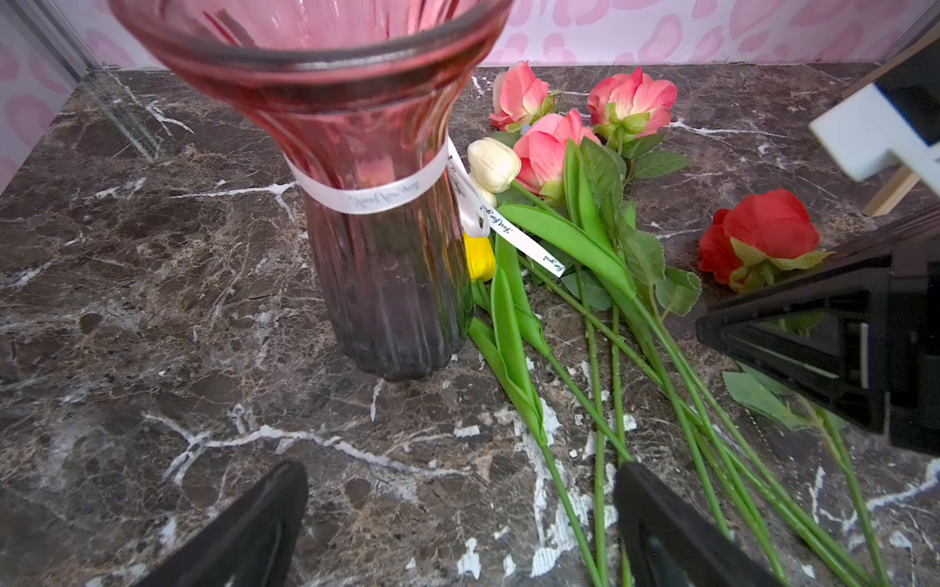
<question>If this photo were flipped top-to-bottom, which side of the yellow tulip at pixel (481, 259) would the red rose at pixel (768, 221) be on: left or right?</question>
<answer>right</answer>
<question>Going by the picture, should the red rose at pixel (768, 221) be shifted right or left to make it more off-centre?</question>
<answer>right</answer>
